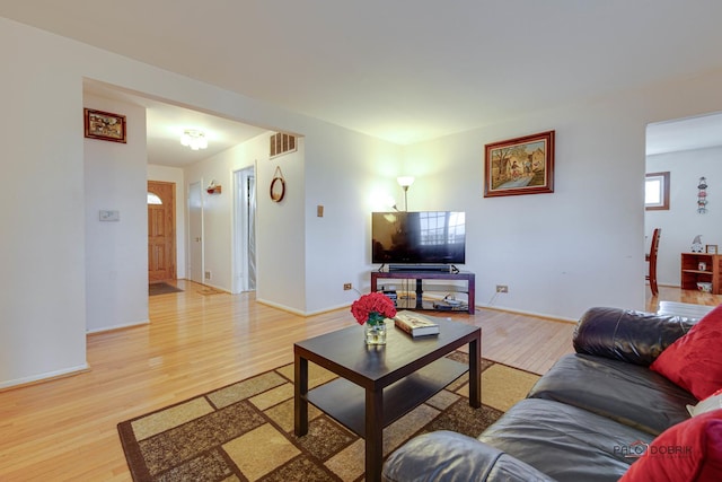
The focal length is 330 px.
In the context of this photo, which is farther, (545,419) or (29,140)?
(29,140)

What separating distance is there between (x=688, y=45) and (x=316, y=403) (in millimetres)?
3502

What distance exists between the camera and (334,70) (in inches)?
109

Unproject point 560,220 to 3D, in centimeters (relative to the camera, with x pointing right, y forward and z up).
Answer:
(222, 366, 23)

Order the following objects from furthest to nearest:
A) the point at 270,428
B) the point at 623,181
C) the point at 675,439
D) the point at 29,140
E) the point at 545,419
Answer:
1. the point at 623,181
2. the point at 29,140
3. the point at 270,428
4. the point at 545,419
5. the point at 675,439

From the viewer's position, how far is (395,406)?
59.4 inches

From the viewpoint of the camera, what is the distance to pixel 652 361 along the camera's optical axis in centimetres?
148

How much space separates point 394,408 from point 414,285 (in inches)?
136

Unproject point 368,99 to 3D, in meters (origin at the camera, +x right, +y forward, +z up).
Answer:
(0.07, 3.36, 1.44)

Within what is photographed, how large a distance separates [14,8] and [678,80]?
16.5 feet

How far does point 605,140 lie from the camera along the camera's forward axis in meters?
3.34

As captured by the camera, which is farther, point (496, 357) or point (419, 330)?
point (496, 357)

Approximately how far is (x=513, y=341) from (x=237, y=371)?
2367 mm

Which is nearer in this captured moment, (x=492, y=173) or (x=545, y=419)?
(x=545, y=419)

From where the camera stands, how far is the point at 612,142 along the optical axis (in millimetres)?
3309

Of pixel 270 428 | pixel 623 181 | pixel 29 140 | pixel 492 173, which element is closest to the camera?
pixel 270 428

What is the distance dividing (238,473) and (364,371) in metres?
0.70

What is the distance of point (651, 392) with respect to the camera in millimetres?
1259

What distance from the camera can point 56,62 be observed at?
2.27m

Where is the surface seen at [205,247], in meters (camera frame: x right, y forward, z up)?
(-2.83, 5.98, -0.12)

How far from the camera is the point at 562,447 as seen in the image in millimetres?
966

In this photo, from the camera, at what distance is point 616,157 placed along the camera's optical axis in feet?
10.8

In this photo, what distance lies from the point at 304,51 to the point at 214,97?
1065mm
